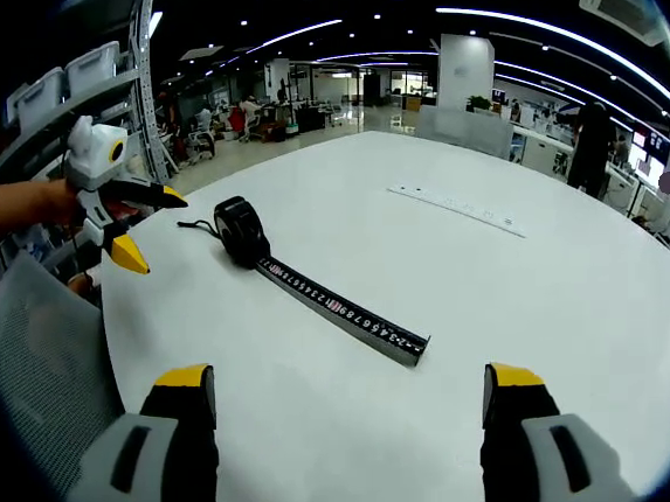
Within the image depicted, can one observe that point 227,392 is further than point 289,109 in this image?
No

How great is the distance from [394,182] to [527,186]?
431 millimetres

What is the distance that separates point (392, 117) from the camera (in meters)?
4.524

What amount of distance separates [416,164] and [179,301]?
0.662 m

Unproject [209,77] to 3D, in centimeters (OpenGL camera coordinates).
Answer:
(-311.6, 416.9, -431.5)

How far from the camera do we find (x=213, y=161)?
3.703 m

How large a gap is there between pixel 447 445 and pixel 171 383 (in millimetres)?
194

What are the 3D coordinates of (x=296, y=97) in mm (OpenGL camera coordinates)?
(-968, 3618, -4981)

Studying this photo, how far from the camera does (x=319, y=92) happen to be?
4.981 m

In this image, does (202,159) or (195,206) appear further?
(202,159)

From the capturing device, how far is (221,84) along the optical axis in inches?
179.07

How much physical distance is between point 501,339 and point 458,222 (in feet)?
0.780

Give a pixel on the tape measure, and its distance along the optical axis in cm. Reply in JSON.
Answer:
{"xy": [240, 228], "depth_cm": 29.9}

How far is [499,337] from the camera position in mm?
207

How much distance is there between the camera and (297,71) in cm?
483.0

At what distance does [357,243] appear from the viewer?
0.357 m

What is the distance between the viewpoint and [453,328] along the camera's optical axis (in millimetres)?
228

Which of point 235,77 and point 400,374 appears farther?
point 235,77
